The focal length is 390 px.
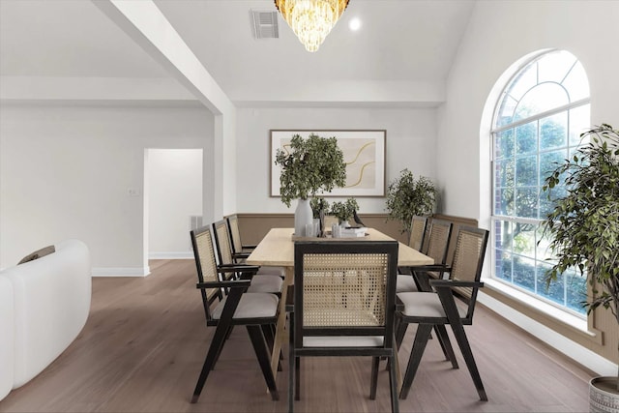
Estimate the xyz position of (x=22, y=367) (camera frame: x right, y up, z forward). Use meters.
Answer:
(-1.69, -0.94, 2.26)

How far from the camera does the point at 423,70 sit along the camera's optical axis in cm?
510

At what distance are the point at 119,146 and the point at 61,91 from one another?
99 centimetres

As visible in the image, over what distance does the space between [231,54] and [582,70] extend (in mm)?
3744

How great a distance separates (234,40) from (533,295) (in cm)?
426

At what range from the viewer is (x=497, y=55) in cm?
385

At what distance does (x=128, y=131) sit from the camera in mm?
5664

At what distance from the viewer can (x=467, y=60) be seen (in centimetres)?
455

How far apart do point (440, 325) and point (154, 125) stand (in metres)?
4.93

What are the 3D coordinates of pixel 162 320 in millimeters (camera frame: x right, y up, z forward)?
(-1387, -1073, 3621)

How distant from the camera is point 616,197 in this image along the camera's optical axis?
1.72 metres

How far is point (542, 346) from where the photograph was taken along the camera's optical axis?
3.02m

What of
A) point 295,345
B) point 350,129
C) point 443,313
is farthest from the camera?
point 350,129

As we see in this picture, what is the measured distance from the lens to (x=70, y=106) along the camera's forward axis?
5586 millimetres

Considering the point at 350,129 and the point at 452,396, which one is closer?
the point at 452,396

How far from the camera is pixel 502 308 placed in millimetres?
3764

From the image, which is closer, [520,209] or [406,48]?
[520,209]

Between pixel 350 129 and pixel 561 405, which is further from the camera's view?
pixel 350 129

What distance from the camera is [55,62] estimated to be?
188 inches

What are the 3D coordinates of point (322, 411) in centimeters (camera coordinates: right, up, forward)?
(7, -110, 206)

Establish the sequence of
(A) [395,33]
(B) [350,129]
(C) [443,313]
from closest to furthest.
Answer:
(C) [443,313] < (A) [395,33] < (B) [350,129]

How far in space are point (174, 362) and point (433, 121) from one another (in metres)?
4.69

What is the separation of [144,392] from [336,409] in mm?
1140
